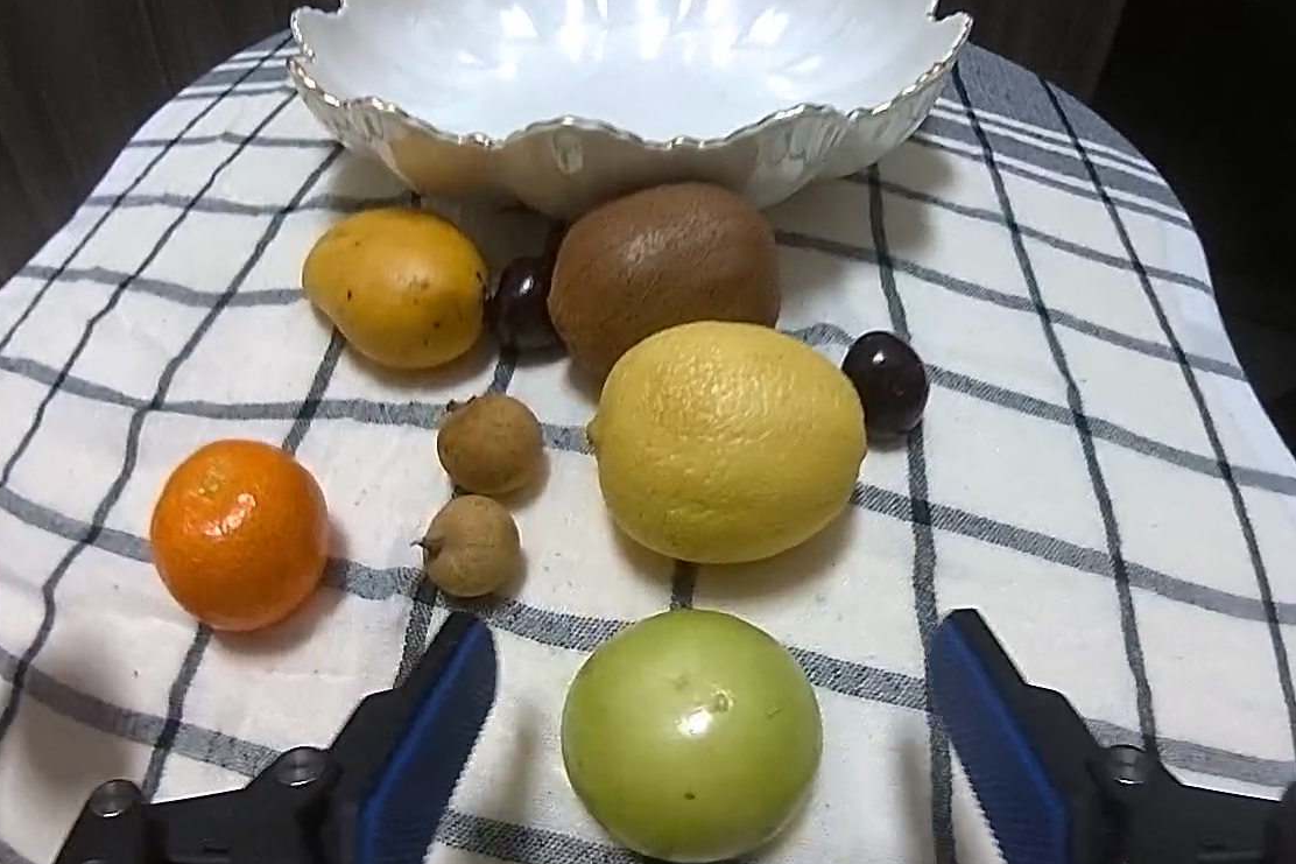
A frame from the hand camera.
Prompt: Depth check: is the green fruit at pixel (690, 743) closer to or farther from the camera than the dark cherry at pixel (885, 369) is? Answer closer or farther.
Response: Closer.

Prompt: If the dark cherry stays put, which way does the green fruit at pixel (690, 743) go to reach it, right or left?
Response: Right.

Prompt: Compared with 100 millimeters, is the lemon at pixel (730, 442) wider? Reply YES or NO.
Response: NO.

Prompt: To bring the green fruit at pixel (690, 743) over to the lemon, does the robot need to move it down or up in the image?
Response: Up.

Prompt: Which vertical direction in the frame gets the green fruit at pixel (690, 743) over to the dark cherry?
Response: Up.

